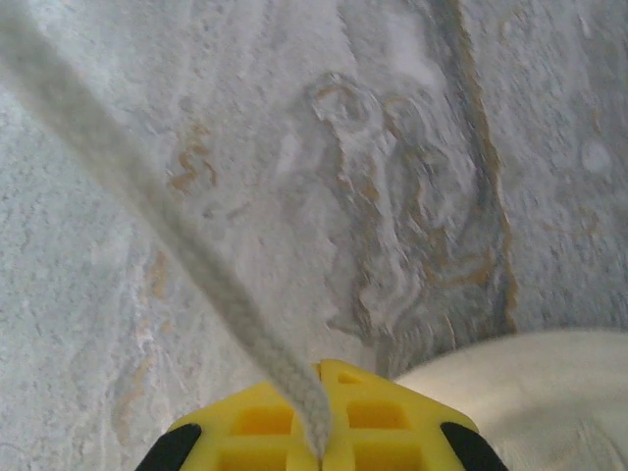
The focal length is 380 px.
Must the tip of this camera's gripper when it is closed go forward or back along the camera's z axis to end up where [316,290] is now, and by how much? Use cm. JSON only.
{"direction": "forward", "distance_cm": 5.0}

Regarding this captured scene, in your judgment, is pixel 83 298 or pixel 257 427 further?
pixel 83 298

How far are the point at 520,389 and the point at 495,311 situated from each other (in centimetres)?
4.2

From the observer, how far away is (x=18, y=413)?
14.6 cm

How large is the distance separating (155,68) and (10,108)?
0.221 ft

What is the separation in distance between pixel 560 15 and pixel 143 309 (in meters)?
0.201

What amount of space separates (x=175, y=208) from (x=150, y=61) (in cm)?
6.7

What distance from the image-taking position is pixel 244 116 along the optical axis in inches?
6.15

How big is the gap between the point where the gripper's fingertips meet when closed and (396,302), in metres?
0.056

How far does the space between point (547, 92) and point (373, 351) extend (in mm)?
119

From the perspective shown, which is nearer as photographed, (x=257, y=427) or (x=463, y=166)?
(x=257, y=427)

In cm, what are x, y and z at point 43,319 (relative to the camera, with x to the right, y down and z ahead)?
(-10.8, 3.3, 15.1)

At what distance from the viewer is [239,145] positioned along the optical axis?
15.5cm

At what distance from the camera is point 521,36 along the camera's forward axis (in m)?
0.151

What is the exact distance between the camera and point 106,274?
0.497 ft

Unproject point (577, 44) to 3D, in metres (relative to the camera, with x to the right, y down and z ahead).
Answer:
(0.103, -0.075, 0.149)

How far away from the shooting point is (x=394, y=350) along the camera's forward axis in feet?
0.452

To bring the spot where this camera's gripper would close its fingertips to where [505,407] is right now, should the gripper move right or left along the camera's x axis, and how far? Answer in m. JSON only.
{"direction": "right", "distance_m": 0.048}

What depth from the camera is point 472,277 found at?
0.139m

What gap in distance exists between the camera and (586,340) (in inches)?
4.50

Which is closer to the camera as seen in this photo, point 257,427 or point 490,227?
point 257,427

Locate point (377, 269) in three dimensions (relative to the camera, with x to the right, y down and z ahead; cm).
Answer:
(2.3, 1.2, 14.3)

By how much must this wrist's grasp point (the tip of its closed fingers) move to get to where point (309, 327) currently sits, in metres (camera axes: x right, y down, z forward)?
(-0.003, -0.002, 0.048)

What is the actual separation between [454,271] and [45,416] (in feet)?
0.539

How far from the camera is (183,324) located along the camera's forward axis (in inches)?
5.75
